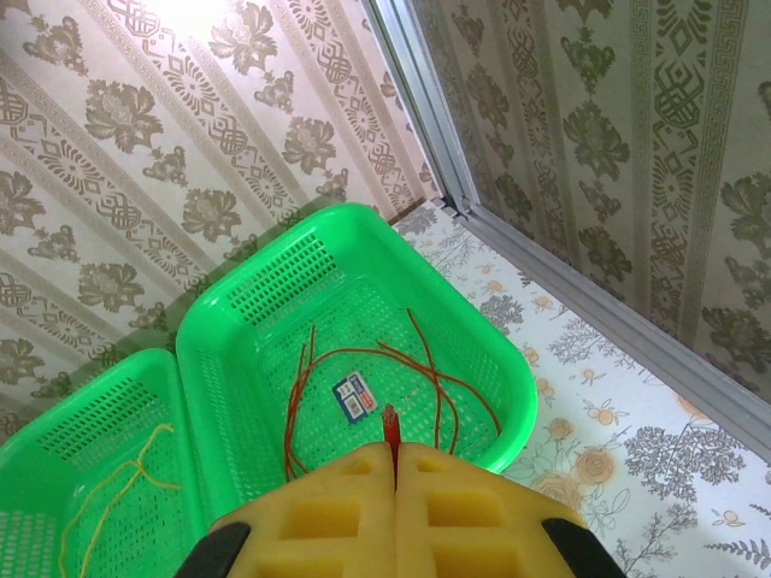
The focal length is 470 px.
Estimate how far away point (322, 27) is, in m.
0.491
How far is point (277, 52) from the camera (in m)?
0.484
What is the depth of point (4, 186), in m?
0.437
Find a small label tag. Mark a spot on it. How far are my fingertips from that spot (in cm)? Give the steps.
Where the fingertips would meet: pixel (394, 467), depth ≈ 9.3 cm
Small label tag: pixel (357, 402), depth ≈ 48.9 cm
Forward = object depth - fingertip depth = 48.9 - 9.3 = 39.6 cm
Right of the fingertips ≈ -3.4 cm
Down from the fingertips ≈ 8.3 cm
Distance = √(forward² + right² + down²) = √(39.6² + (-3.4)² + 8.3²) = 40.6 cm
